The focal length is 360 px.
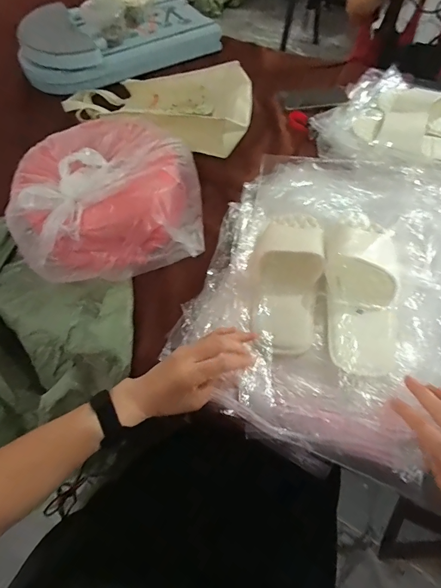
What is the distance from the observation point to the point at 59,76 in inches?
33.92

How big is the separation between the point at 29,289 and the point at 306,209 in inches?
19.54

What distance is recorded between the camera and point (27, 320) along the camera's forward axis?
0.627 metres

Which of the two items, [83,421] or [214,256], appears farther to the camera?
[214,256]

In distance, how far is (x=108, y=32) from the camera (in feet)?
2.997

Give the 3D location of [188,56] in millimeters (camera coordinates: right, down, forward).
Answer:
(-85, -635, 954)

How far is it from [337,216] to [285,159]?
5.80 inches

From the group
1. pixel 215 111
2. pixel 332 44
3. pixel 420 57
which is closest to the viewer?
pixel 215 111

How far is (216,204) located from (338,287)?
1.008 ft

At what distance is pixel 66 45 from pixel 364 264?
1033mm

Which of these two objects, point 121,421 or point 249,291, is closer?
point 121,421

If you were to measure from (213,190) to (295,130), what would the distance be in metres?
0.245

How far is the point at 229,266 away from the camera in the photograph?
566 mm

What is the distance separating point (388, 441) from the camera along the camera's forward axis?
43.3 cm

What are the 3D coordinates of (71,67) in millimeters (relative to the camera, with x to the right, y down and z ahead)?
(-361, -548, 860)

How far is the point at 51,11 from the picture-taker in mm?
945

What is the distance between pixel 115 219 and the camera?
557 mm

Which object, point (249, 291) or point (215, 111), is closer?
point (249, 291)

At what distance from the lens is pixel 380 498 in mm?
978

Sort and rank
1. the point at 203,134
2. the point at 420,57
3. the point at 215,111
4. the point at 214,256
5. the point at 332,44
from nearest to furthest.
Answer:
the point at 214,256 < the point at 203,134 < the point at 215,111 < the point at 420,57 < the point at 332,44

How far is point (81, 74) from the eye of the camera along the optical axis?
874mm

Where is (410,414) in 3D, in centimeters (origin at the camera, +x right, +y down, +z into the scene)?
(21.6, 13.7, 40.5)

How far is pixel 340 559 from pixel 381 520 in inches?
5.84
